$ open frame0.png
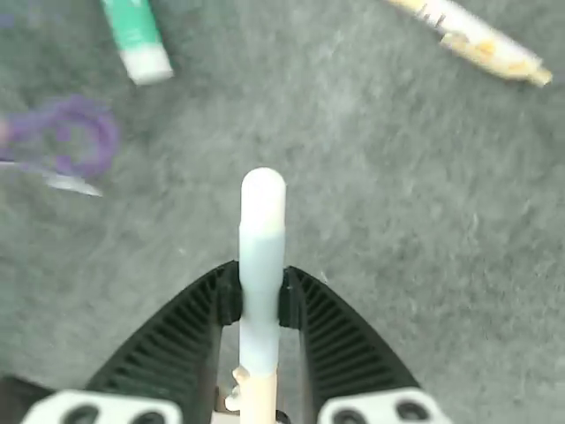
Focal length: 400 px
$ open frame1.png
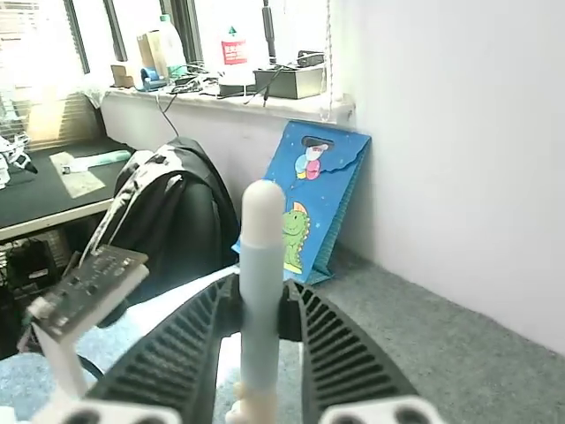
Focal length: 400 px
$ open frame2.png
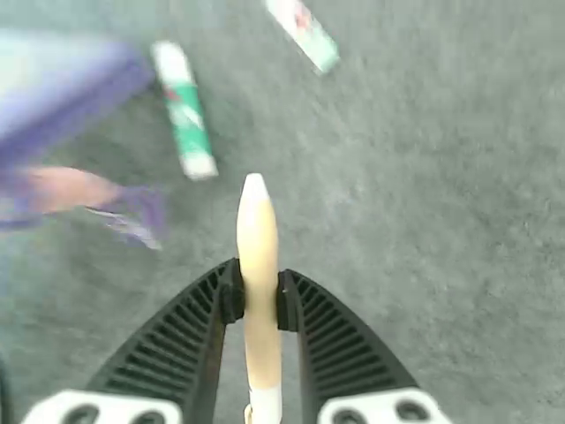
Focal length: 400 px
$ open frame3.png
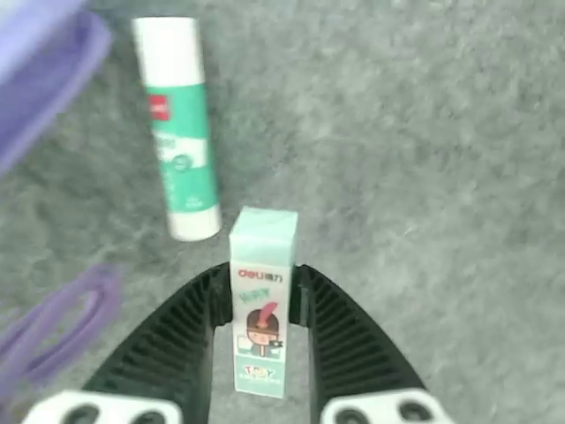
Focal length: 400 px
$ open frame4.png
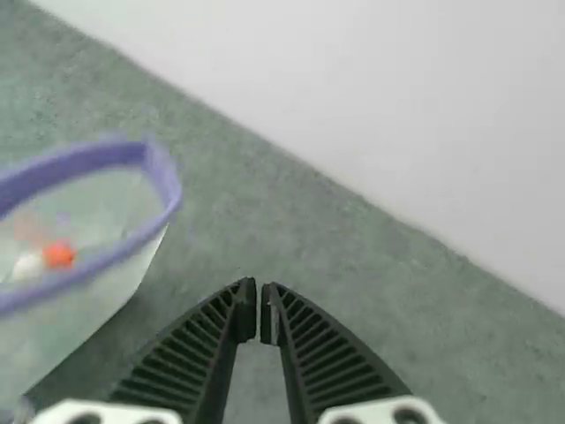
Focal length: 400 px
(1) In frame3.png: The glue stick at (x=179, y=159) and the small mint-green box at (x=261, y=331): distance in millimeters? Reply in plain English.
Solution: roughly 69 millimeters
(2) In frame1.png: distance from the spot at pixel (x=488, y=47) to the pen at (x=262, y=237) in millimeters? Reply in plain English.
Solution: Straight line: 431 millimeters.
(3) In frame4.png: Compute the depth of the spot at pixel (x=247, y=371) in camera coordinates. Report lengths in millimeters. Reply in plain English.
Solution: About 315 millimeters from the camera.
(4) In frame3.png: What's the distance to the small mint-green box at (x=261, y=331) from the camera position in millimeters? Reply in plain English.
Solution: About 131 millimeters.
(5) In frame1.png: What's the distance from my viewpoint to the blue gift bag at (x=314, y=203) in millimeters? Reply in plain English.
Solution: I'd estimate 654 millimeters.
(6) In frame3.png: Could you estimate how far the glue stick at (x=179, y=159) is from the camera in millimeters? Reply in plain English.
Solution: 148 millimeters or so.
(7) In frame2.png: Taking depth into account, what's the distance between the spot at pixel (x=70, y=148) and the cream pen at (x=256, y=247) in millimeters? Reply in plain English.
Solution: It's about 229 millimeters.
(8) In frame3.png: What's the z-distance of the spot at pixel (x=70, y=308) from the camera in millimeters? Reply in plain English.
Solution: It's 199 millimeters away.
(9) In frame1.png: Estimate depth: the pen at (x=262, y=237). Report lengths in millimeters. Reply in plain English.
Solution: Depth: 115 millimeters.
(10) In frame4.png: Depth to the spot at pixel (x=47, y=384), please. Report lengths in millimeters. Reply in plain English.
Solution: Its depth is about 268 millimeters.
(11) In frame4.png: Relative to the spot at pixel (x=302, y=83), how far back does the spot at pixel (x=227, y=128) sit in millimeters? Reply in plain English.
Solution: by 58 millimeters
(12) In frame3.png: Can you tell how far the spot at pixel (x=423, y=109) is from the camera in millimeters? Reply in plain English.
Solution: Roughly 156 millimeters.
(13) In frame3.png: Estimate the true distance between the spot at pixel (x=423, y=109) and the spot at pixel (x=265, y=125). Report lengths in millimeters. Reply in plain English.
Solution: I get 62 millimeters.
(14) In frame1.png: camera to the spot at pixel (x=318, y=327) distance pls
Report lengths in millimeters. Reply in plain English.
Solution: 104 millimeters or so.
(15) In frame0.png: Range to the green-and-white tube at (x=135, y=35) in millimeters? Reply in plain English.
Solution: That's 182 millimeters.
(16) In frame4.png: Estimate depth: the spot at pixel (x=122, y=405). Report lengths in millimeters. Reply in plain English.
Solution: Close to 74 millimeters.
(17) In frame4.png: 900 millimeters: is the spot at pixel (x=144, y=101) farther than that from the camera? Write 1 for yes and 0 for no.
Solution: 0
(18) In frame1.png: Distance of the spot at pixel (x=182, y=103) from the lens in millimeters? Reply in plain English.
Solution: I'd estimate 1130 millimeters.
